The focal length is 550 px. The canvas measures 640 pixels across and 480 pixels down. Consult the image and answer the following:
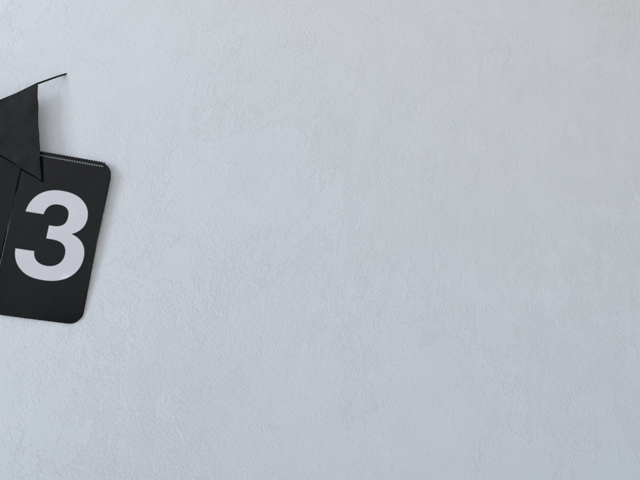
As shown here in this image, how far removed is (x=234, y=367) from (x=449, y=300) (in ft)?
1.51

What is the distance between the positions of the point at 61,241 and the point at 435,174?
76 cm

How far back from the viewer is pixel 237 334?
1.05m

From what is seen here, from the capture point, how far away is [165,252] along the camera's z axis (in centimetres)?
105

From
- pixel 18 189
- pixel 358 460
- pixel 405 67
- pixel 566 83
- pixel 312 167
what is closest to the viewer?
pixel 18 189

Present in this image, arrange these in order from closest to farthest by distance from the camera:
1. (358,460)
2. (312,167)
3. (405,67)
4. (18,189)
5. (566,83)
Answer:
(18,189) < (358,460) < (312,167) < (405,67) < (566,83)

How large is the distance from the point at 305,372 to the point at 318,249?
24 centimetres

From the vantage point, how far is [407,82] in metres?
1.22

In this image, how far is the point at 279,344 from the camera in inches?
42.1

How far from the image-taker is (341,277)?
3.67 ft

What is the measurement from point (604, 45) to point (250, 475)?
127 centimetres

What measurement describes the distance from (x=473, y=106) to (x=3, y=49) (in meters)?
0.97

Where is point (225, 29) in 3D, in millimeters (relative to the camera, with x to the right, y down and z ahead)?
(-195, -446, 1148)

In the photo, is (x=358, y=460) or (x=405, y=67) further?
(x=405, y=67)

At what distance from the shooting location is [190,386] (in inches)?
40.3

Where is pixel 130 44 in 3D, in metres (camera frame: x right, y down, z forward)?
(-0.38, -0.40, 1.10)

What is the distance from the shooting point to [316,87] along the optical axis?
3.84 feet

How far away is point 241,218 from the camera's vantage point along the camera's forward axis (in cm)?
109

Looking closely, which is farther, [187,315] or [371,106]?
[371,106]

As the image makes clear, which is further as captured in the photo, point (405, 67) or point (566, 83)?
point (566, 83)

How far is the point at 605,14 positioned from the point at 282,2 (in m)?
0.81

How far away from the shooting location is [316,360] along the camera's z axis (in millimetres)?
1081

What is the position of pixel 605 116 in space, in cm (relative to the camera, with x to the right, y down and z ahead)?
(68, -31, 132)
